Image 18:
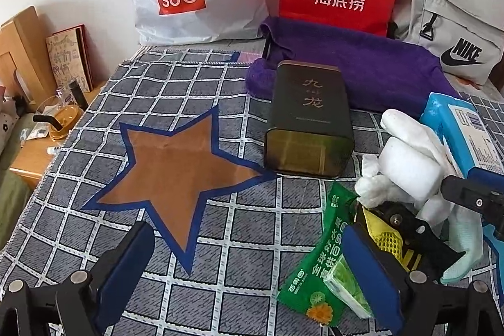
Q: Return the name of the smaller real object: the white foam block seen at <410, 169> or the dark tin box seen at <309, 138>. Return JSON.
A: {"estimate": "white foam block"}
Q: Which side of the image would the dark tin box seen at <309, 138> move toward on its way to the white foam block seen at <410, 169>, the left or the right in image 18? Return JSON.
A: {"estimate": "right"}
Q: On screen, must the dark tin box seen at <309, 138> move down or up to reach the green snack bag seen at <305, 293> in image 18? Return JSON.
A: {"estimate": "down"}
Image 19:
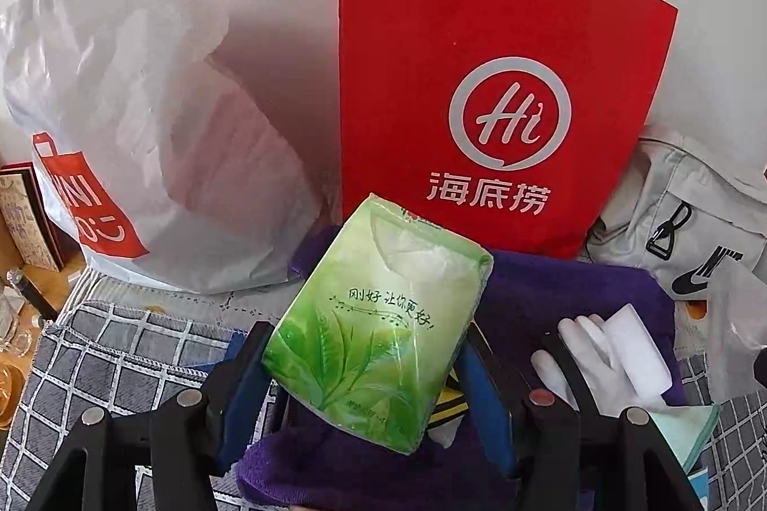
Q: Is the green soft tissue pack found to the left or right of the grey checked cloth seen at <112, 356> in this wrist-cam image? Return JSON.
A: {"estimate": "right"}
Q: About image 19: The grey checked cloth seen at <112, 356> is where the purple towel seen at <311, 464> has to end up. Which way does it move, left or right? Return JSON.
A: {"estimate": "left"}
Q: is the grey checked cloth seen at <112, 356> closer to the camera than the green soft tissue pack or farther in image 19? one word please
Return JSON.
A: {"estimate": "farther"}
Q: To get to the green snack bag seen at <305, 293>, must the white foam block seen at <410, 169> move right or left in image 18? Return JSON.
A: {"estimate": "left"}
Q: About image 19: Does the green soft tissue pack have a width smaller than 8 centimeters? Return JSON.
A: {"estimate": true}
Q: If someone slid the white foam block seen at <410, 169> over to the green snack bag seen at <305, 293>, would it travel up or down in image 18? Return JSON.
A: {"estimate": "down"}
